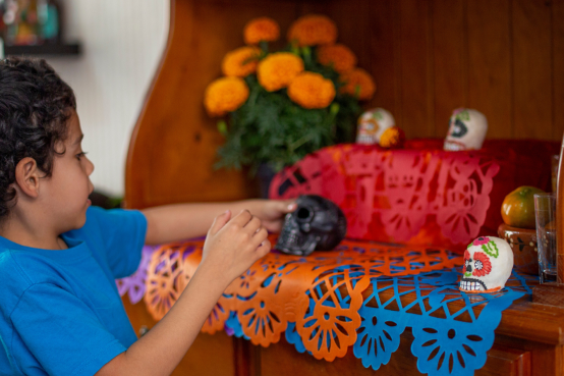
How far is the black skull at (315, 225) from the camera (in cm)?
106.0
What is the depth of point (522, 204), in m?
0.892
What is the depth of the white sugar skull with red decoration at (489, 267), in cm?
79.0
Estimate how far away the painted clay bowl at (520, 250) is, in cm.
87.6
